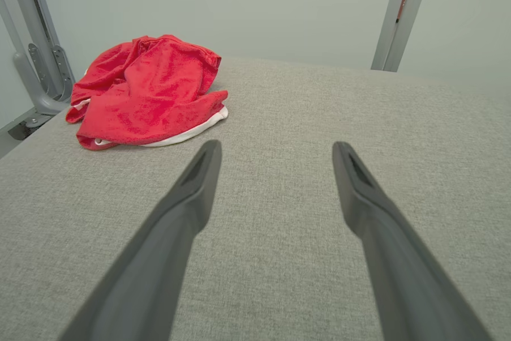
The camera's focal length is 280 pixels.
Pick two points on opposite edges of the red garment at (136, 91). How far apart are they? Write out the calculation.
Physical size ≈ 17.6 cm
Edges: (71, 96), (209, 87)
Apparent size = √((209 - 71)² + (96 - 87)²) = 138 px
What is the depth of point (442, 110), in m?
0.358
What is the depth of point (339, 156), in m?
0.099
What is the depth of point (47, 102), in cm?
82.9
